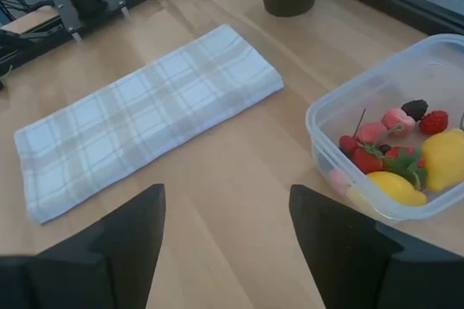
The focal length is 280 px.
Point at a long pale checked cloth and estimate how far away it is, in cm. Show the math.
Location: (146, 114)
Edges: (24, 181), (254, 49)
Span in the image = √((254 − 24)² + (181 − 49)²) = 265 px
Physical span ≈ 35.7 cm
Depth = focal length × physical span ÷ span in the image = 280 × 35.7 ÷ 265 = 37.7 cm
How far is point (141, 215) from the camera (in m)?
0.074
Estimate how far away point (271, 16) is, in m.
0.469
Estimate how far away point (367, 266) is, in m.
0.065
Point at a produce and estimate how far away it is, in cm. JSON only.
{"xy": [402, 157], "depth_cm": 25.8}
